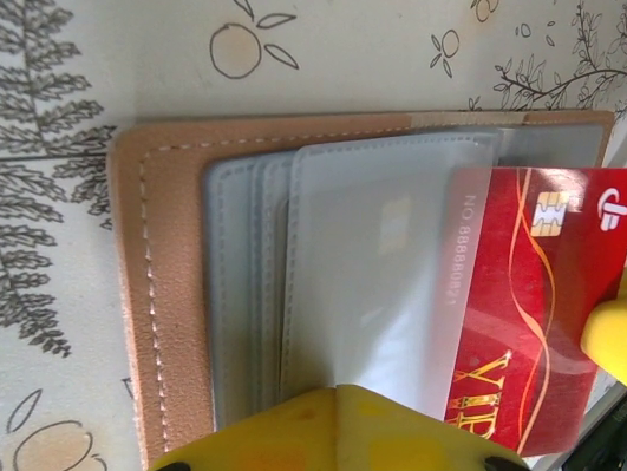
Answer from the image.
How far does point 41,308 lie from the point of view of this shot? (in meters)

Approximately 0.064 m.

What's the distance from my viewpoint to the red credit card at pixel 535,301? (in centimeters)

Approximately 11.4 cm.

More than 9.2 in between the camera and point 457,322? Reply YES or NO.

NO.

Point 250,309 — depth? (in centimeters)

Approximately 7.8 cm.

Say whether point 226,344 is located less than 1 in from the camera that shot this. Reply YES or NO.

NO.

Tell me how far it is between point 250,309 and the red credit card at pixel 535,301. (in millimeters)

Approximately 76 mm.

